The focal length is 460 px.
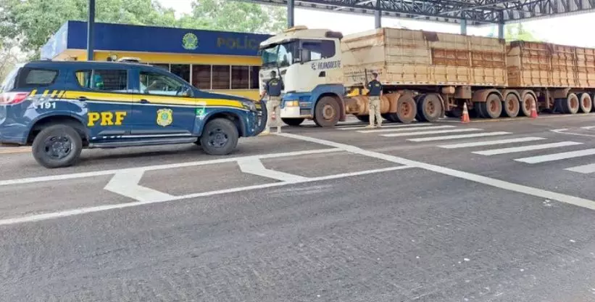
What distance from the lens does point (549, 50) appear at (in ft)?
72.2

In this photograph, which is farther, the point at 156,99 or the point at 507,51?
the point at 507,51

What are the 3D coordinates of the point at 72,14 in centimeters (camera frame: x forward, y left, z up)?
(2831, 1395, 845)

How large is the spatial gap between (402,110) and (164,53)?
40.7 feet

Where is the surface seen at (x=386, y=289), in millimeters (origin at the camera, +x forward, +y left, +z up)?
(3408, -664, -1029)

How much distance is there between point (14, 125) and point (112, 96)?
164 cm

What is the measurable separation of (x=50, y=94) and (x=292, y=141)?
5.84 metres

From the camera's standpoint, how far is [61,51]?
70.8 feet

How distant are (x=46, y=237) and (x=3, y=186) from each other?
116 inches

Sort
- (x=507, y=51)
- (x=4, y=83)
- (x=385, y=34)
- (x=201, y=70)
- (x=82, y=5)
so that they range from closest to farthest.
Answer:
(x=4, y=83), (x=385, y=34), (x=507, y=51), (x=201, y=70), (x=82, y=5)

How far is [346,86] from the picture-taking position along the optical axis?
17406 mm

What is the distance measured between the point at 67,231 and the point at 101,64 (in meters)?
4.66

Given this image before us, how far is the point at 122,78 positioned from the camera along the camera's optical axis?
28.1 ft

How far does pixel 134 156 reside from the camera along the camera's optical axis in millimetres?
9484

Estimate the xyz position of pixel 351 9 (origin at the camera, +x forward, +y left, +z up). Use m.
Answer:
(34.75, -4.07, 10.71)

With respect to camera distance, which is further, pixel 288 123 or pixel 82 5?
pixel 82 5

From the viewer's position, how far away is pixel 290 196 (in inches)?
245

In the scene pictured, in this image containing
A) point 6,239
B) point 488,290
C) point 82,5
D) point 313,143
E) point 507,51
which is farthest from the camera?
point 82,5

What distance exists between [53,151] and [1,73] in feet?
128

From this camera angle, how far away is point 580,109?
24547 mm

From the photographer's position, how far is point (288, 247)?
4.29 metres

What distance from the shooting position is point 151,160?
8.97 m

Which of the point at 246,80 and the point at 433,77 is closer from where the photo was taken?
the point at 433,77
